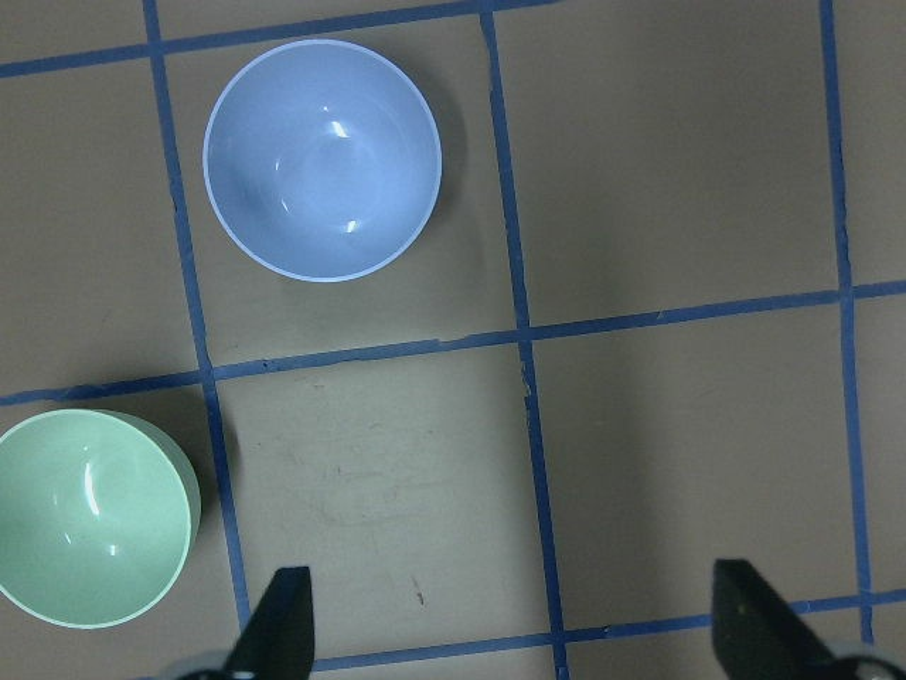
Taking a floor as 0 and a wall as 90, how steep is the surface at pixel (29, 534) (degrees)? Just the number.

68

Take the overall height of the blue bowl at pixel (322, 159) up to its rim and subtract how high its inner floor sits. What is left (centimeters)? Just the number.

5.9

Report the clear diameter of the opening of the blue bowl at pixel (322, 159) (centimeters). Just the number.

14.1

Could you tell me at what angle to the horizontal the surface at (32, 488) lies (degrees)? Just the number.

62

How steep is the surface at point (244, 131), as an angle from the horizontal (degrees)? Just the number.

66

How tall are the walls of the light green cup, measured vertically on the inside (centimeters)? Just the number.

6.2

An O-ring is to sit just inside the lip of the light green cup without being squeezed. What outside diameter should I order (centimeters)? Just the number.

14.3

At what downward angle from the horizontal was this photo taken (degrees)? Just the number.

85

